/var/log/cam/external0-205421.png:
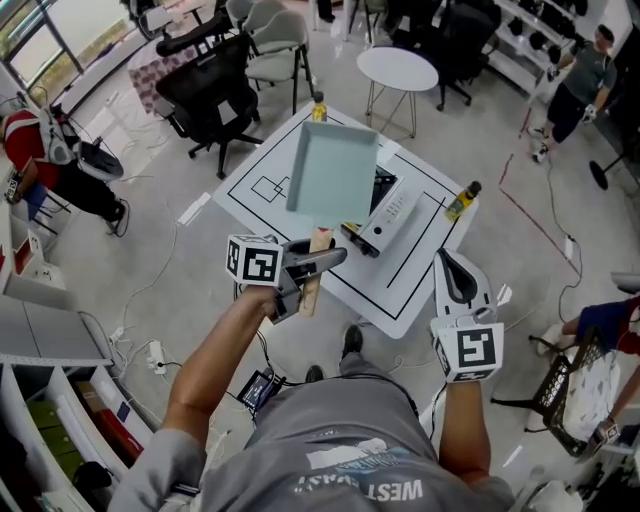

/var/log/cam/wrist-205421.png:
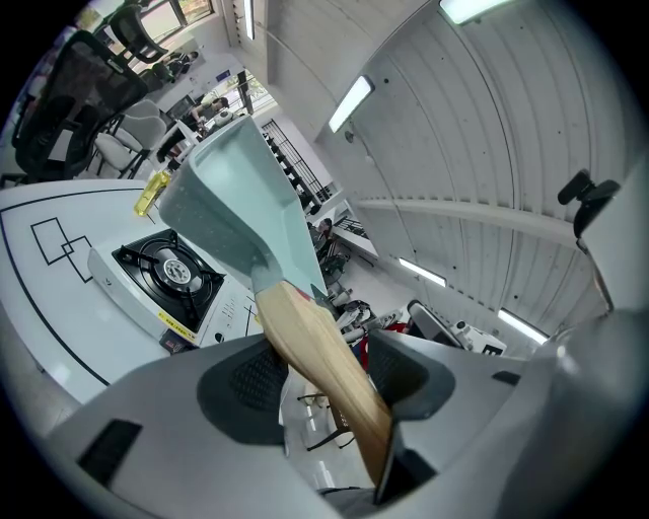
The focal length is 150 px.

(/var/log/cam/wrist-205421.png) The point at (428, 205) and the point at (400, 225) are 1.24 metres apart.
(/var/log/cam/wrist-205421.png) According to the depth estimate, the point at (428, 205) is 1.91 metres from the camera.
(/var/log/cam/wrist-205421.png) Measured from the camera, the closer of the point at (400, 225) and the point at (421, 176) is the point at (421, 176).
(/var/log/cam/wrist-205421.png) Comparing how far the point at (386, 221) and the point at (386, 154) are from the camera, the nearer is the point at (386, 154).
